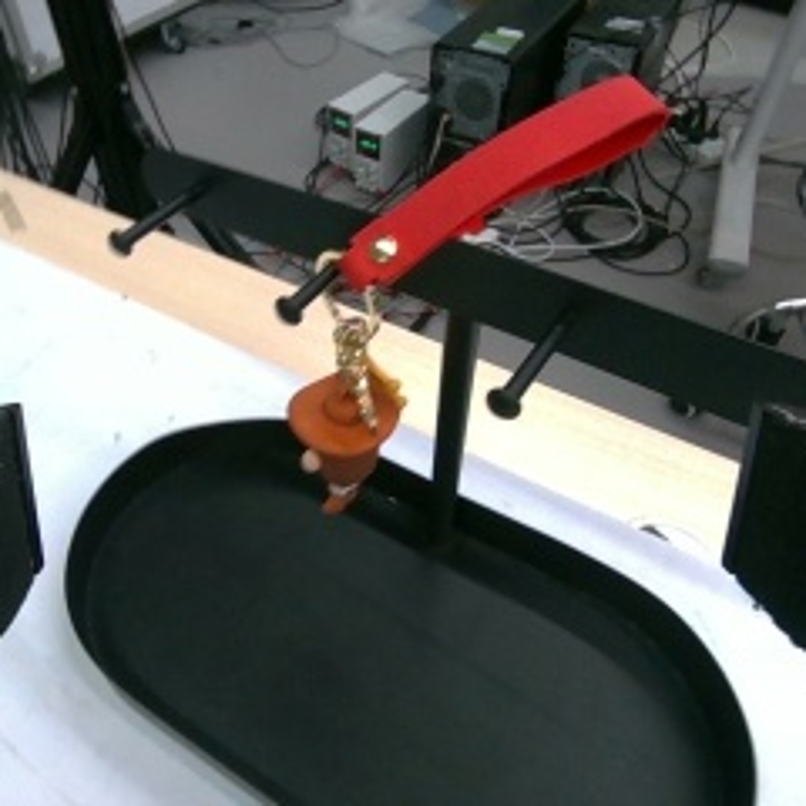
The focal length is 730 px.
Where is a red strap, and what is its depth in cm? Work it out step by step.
Pixel: (582, 132)
Opposite edges: (480, 147), (509, 200)
Size in the image = √((509 − 480)² + (200 − 147)²) = 60 px
Actual size ≈ 1.7 cm
Distance from the camera = focal length × actual size ÷ size in the image = 730 × 1.7 ÷ 60 = 20.7 cm
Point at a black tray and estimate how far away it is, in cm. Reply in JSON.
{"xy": [384, 669], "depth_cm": 31.8}
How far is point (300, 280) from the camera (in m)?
1.44
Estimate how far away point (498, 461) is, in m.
0.41
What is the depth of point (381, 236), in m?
0.21
